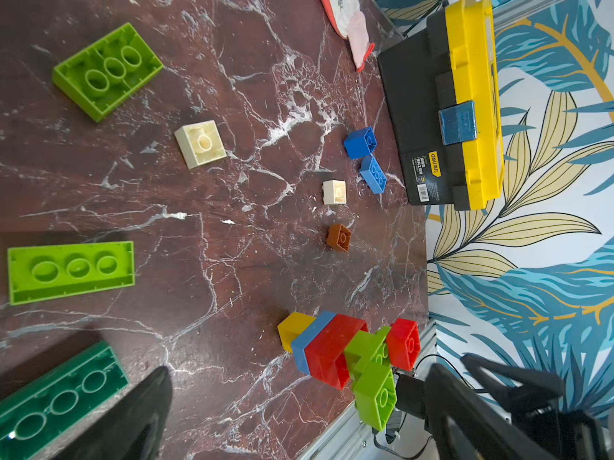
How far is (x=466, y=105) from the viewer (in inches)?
18.63

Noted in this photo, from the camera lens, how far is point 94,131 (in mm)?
186

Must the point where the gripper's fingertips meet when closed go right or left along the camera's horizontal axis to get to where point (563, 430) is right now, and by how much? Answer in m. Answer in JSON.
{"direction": "right", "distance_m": 0.244}

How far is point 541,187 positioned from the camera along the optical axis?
62.0 centimetres

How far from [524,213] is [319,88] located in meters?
0.589

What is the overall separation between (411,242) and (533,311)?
322 mm

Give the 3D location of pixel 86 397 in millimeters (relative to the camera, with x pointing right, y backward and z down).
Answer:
(-145, -164, 103)

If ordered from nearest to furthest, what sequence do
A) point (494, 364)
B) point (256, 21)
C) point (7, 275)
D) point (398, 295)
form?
point (7, 275), point (494, 364), point (256, 21), point (398, 295)

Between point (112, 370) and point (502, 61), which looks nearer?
point (112, 370)

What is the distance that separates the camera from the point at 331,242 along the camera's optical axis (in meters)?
0.385

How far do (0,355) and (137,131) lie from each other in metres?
0.165

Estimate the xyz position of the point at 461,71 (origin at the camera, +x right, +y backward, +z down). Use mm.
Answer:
(267, -457, -258)

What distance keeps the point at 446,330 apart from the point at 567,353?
24.9 cm

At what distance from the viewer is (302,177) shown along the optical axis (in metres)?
0.359

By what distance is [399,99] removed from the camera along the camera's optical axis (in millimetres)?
546

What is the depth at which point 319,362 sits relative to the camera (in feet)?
0.832

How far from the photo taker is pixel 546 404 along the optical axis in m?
0.261

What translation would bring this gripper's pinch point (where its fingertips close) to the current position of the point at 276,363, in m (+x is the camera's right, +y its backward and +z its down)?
(-0.035, -0.221, 0.104)

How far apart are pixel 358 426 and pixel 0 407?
1.535ft

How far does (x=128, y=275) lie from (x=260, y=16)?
30.6 centimetres

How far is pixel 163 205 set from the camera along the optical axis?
0.726 ft

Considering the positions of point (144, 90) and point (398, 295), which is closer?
point (144, 90)

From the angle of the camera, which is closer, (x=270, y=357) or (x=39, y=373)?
(x=39, y=373)

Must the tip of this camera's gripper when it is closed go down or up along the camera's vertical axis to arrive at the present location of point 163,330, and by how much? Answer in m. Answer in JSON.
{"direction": "down", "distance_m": 0.031}

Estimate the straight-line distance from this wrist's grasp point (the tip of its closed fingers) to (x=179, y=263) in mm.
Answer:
178

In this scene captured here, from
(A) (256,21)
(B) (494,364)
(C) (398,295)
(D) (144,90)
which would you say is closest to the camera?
(D) (144,90)

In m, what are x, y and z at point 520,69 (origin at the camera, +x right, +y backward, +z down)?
(0.509, -0.633, -0.360)
